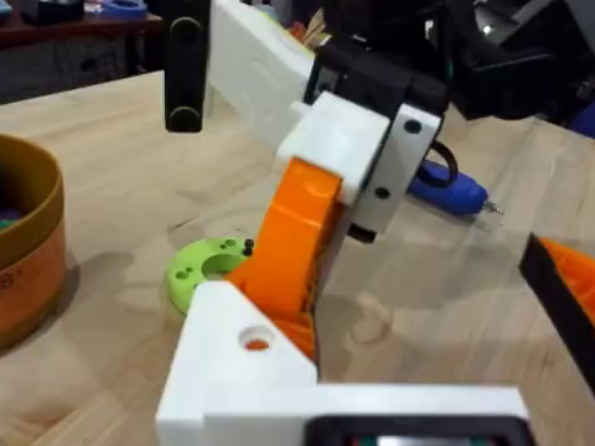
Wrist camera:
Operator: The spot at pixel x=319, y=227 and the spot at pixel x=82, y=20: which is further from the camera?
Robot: spot at pixel x=82, y=20
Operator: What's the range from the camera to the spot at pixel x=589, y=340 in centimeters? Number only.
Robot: 12.3
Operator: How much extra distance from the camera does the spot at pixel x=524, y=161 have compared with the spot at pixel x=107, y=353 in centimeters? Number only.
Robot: 38.9
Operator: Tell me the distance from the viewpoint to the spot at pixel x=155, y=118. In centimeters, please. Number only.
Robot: 58.3
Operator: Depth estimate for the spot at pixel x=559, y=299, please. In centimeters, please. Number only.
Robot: 14.3
